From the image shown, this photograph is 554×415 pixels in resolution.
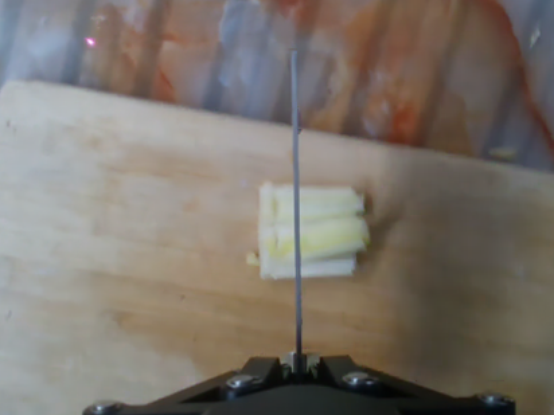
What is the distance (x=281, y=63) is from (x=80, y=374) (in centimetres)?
20.8

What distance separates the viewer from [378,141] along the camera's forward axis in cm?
33.8

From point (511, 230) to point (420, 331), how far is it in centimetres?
7.5

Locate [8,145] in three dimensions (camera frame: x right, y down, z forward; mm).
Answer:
(-145, -34, 338)

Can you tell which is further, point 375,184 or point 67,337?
point 67,337

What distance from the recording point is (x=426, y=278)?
13.01 inches

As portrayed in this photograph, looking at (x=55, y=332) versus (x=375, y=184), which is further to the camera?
(x=55, y=332)

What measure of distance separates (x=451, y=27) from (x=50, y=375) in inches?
11.66

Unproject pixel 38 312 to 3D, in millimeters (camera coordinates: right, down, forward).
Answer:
(-133, 58, 349)

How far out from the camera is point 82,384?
13.89 inches

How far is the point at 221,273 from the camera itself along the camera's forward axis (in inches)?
13.32

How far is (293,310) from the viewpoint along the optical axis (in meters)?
0.338

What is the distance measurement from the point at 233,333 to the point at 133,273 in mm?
64

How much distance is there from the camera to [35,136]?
0.337 meters

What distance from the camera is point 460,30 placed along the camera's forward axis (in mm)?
327

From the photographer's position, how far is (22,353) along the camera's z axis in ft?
1.159

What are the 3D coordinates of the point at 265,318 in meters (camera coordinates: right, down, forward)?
(-0.006, 0.062, 0.340)

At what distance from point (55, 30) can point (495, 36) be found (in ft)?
0.797

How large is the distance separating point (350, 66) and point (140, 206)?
13.9 cm

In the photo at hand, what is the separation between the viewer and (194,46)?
0.340 m

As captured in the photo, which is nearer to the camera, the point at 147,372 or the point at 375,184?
the point at 375,184
